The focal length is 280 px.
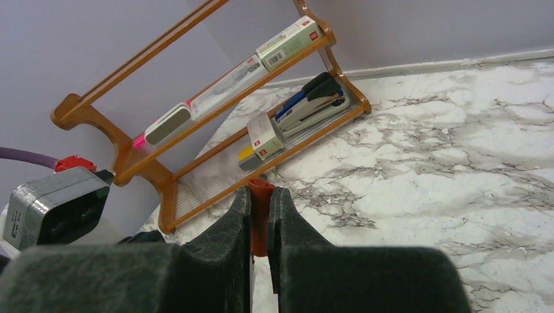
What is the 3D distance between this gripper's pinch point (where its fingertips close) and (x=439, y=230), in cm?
28.4

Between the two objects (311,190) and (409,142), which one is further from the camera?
(311,190)

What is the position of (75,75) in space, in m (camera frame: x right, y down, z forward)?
(-0.437, -0.177, 0.601)

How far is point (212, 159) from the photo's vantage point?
0.72 metres

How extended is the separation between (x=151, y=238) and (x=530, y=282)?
342 mm

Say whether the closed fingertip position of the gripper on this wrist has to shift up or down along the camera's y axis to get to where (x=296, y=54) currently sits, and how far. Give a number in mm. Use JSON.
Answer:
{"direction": "up", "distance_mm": 199}

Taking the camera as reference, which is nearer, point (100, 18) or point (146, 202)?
point (100, 18)

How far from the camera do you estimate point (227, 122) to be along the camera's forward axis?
32.44 inches

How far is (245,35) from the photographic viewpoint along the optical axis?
756 millimetres

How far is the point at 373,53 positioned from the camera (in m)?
0.60

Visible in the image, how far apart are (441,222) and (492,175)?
8.7 centimetres

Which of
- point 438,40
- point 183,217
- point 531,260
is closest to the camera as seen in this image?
point 531,260

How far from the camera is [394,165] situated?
0.43 meters

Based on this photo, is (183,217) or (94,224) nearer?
(94,224)

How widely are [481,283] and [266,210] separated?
0.28m

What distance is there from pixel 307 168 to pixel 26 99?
56.4cm

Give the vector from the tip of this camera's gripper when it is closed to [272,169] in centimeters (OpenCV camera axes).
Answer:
(-0.6, 0.4, 43.0)

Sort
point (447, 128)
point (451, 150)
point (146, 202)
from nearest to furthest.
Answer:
point (451, 150), point (447, 128), point (146, 202)

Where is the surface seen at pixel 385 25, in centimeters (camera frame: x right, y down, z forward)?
(20.4, -25.4, 53.7)

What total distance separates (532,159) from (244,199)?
384 millimetres

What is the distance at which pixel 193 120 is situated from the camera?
547 mm

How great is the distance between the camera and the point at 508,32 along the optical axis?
44.6 centimetres

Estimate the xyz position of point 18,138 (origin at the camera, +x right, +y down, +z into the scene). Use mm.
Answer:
(-508, -39, 546)

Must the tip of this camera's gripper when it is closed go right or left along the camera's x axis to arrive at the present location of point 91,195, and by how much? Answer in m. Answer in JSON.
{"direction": "left", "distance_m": 0.104}

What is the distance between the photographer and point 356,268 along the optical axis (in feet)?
0.11

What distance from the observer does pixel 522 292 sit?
266 millimetres

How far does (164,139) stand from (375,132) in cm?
39.9
